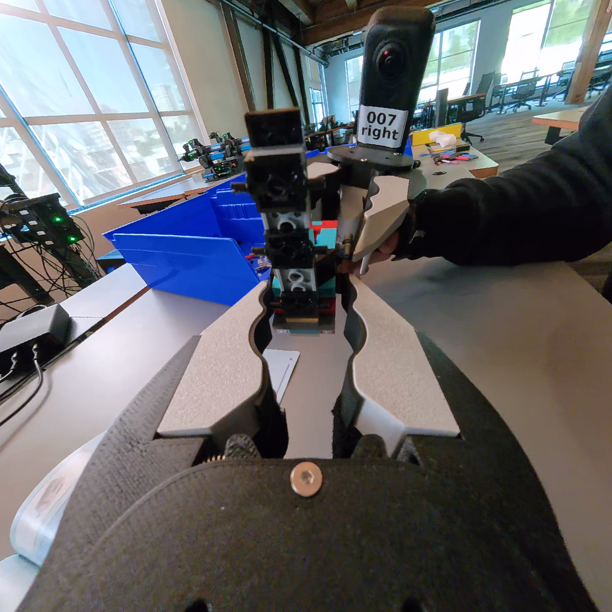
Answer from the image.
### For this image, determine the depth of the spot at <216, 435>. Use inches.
2.5

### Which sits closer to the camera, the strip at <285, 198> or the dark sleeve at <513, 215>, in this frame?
strip

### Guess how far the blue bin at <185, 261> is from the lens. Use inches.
12.7

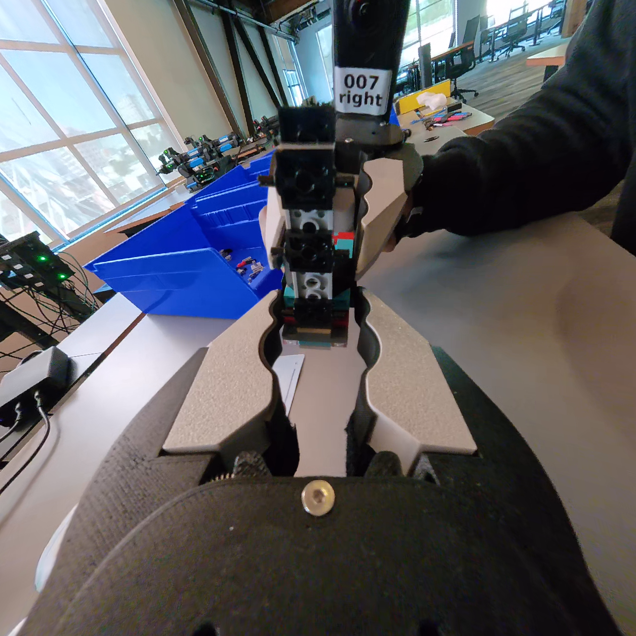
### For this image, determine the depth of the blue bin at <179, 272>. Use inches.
11.6

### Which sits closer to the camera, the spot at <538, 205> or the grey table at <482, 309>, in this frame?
grey table at <482, 309>

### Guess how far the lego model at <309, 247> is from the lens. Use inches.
3.9

